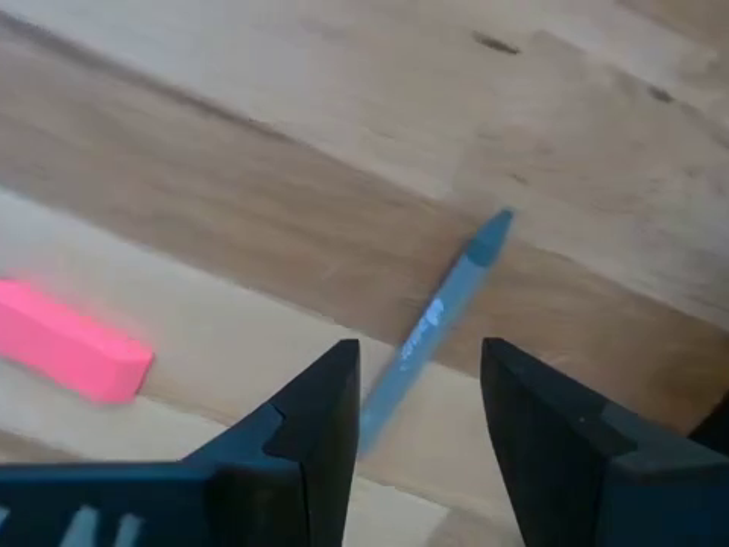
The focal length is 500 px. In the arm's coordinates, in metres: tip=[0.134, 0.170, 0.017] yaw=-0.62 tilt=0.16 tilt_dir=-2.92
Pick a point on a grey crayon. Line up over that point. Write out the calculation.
Grey crayon: at (435, 322)
Spot straight below the gripper: (430, 296)
Error right in the image ~ 0.001 m
Error up in the image ~ -0.008 m
Image right, in the arm's axes = (cos(yaw), sin(yaw)) = (cos(-0.62), sin(-0.62)) = (0.814, -0.581)
Image up, in the arm's axes = (-sin(yaw), cos(yaw)) = (0.581, 0.814)
Move = error right * image right + error up * image up = 0.001 * (0.814, -0.581) + (-0.008) * (0.581, 0.814) = (-0.004, -0.007) m
Goal = tip + move = (0.134, 0.170) + (-0.004, -0.007) = (0.130, 0.163) m
Distance to move = sqrt((-0.004)**2 + (-0.007)**2) = 0.008 m
Lined up before moving (within 0.02 m)? 0.008 < 0.02, so yes
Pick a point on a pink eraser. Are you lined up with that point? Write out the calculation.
Pink eraser: at (56, 338)
Spot straight below the gripper: (430, 296)
Error right in the image ~ -0.106 m
Error up in the image ~ -0.015 m
Image right, in the arm's axes = (cos(yaw), sin(yaw)) = (cos(-0.62), sin(-0.62)) = (0.814, -0.581)
Image up, in the arm's axes = (-sin(yaw), cos(yaw)) = (0.581, 0.814)
Move = error right * image right + error up * image up = -0.106 * (0.814, -0.581) + (-0.015) * (0.581, 0.814) = (-0.095, 0.049) m
Goal = tip + move = (0.134, 0.170) + (-0.095, 0.049) = (0.039, 0.219) m
Distance to move = sqrt((-0.095)**2 + 0.049**2) = 0.107 m
Lined up (within 0.02 m)? 0.107 >= 0.02, so no
